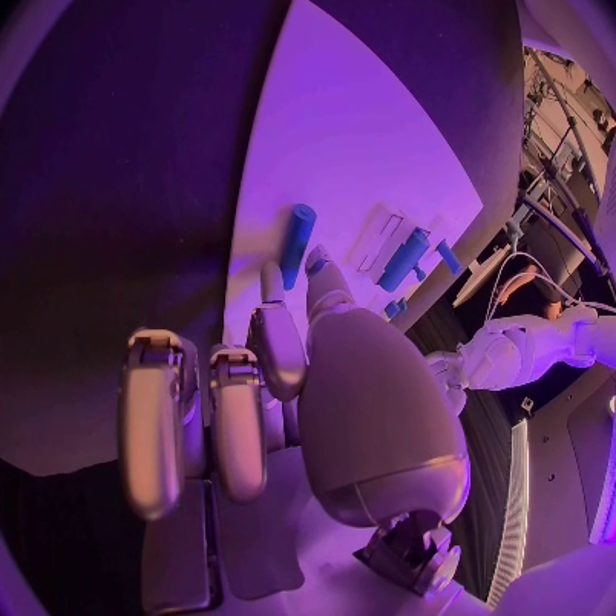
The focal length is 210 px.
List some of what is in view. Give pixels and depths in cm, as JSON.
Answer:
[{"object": "small blue peg", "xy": [296, 242], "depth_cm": 12.0}, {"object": "larger blue block", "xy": [403, 258], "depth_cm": 18.5}]

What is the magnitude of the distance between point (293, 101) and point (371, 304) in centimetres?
25.3

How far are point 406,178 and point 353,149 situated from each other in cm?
6.5

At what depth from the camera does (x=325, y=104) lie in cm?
8.5

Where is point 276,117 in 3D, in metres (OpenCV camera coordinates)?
(-0.015, -0.070, 0.080)

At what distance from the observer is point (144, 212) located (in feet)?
0.260

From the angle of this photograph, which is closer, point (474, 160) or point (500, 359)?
point (474, 160)

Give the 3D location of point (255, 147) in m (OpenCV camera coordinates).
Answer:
(-0.025, -0.060, 0.086)

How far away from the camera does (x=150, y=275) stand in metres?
0.102

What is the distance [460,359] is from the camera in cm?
34.3

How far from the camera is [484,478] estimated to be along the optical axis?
1.140m

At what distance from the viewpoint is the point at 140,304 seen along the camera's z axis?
10.9cm

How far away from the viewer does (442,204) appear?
0.200m

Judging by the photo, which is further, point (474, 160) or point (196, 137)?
point (474, 160)

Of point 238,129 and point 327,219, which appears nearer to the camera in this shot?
point 238,129

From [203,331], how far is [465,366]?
434 millimetres

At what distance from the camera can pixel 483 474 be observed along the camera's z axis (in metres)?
1.155

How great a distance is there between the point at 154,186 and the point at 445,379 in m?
0.475
